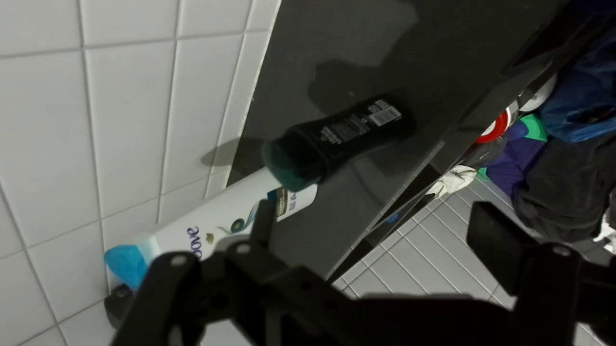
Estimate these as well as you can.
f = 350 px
Could you tell me how far apart the surface at (302,279) and the surface at (251,257) really are in mm?
Roughly 24 mm.
How much distance separates the camera from the surface at (26,275) in mm?
Roughly 408 mm.
Say which is more distant from the camera: the surface at (251,257) or the surface at (190,188).
The surface at (190,188).
Depth of the surface at (455,237) from the viewer in mm?
Roughly 1030 mm.
Let me know the depth of the surface at (302,279). [mm]
Roughly 91 mm.
need distance the surface at (464,202) to the surface at (190,188)
[mm]
Roughly 952 mm.
